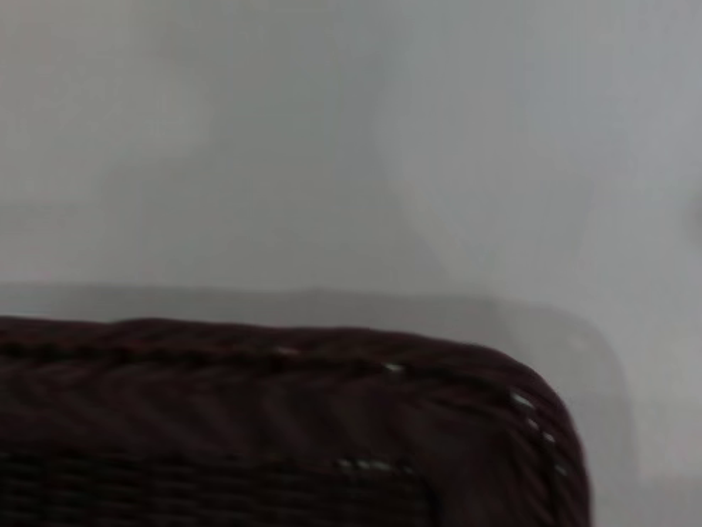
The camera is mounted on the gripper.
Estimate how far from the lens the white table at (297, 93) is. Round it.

Approx. 12 inches.

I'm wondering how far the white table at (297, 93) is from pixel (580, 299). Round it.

Approx. 5 inches.

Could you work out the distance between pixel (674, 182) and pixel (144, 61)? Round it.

Approx. 8 inches.

